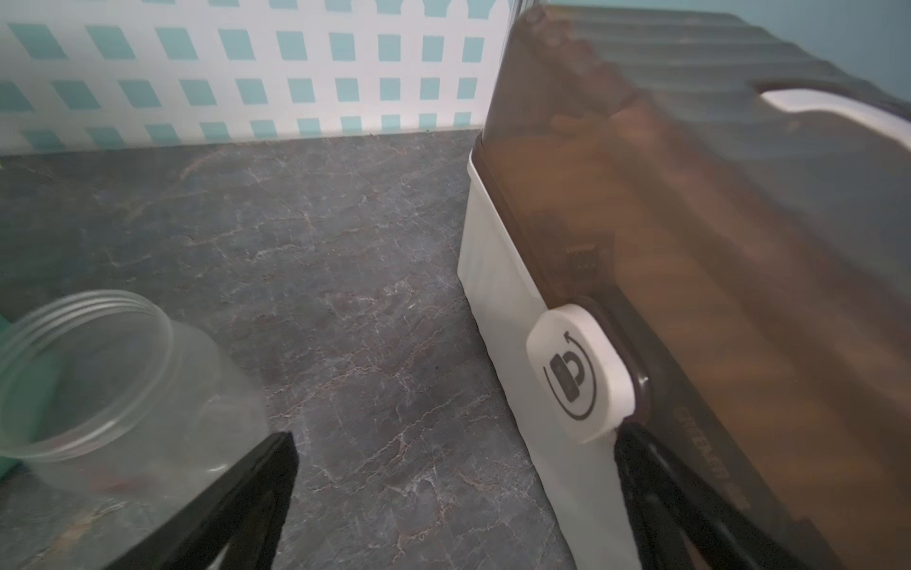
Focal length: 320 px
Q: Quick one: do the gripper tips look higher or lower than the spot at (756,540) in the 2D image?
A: higher
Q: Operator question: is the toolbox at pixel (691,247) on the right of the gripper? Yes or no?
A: yes
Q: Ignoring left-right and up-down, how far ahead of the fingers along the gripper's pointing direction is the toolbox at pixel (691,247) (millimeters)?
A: 36 millimeters
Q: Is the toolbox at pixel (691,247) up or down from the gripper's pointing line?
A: up
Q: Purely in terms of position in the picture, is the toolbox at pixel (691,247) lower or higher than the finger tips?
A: higher
